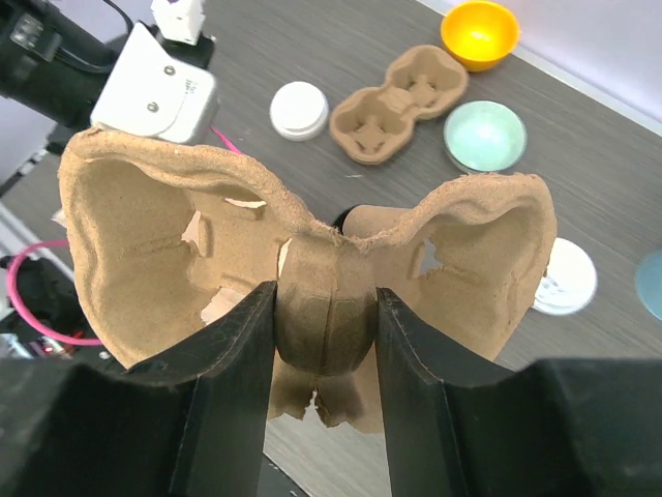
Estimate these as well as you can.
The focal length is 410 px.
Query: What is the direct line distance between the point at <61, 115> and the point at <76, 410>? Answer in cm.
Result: 26.0 cm
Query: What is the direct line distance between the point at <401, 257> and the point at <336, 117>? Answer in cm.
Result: 46.0 cm
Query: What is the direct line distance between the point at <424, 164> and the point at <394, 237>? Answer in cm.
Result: 51.7 cm
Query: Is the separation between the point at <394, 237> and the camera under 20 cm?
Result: yes
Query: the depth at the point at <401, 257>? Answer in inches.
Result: 6.2 in
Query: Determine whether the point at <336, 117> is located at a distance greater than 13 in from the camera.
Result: yes
